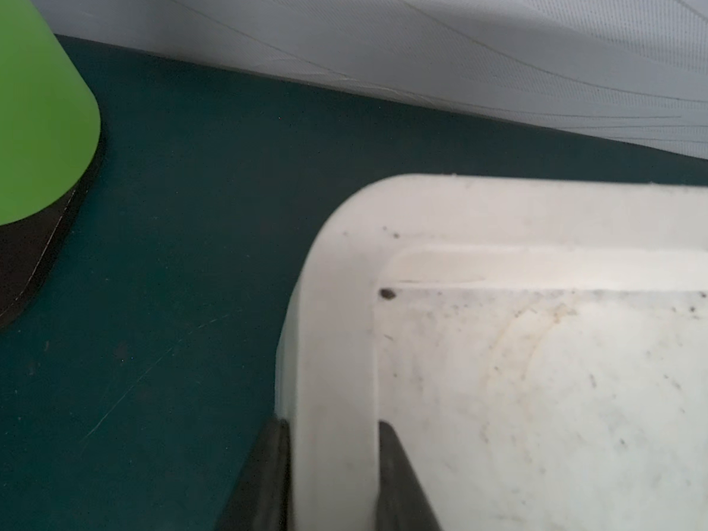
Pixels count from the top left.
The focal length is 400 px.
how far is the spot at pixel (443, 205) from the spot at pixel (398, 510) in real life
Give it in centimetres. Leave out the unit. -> 5.6
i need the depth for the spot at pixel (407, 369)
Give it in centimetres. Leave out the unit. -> 11.5
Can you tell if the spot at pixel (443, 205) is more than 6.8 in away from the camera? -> Nope
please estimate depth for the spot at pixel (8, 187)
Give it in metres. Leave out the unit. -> 0.149
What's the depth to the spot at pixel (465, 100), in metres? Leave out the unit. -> 0.410
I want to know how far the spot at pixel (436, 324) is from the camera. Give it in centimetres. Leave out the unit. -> 11.9
